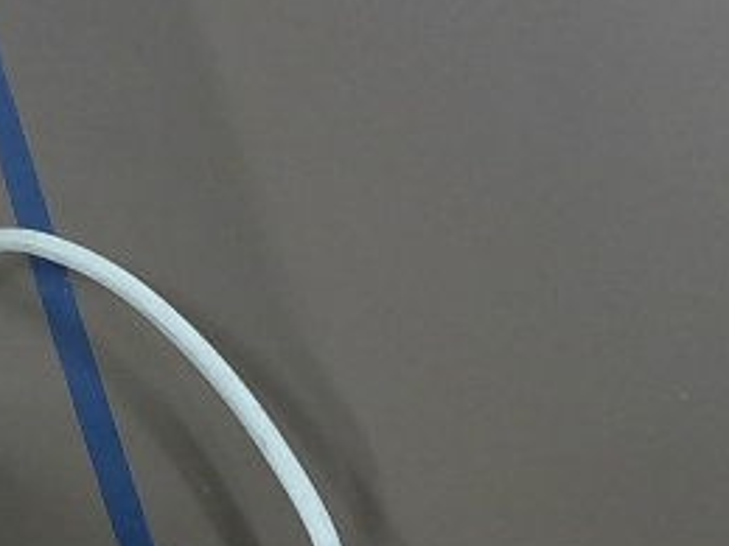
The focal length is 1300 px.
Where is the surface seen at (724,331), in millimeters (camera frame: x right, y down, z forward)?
(110, 18, 401)

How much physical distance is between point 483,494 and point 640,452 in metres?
0.049

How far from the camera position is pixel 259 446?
36.9 centimetres

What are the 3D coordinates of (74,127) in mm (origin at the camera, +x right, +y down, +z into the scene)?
(-92, -46, 410)

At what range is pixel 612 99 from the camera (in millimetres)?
418

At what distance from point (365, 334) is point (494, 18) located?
11.2 cm

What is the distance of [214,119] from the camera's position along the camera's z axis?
0.412 meters

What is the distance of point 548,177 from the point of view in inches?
16.19

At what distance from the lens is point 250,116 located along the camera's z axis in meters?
0.413

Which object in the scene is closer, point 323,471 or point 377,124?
point 323,471

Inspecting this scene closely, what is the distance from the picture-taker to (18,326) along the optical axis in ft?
1.292

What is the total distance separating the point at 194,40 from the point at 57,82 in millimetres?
46

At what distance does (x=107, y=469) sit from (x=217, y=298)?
6.1 cm

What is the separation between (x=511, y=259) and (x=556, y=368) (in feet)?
0.120

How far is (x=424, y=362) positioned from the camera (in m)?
0.396

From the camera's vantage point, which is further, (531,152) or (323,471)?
(531,152)

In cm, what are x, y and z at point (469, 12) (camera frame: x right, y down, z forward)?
(3.4, -8.4, 42.3)

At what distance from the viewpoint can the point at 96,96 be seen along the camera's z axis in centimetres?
41.3

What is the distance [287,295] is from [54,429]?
0.265ft

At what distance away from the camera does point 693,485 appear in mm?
390
